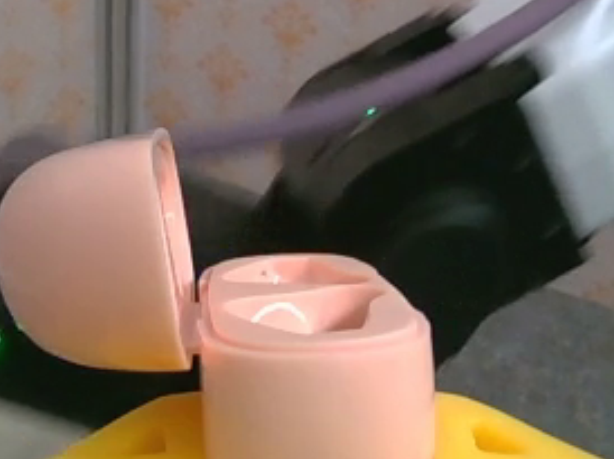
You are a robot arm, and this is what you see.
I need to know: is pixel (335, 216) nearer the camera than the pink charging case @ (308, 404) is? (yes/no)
No
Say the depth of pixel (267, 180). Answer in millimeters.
About 916 mm
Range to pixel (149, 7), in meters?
About 0.910 m
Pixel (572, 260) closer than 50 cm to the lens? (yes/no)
Yes
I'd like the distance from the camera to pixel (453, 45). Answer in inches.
About 8.8 in
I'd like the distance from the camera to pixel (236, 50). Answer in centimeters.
About 87.9 cm
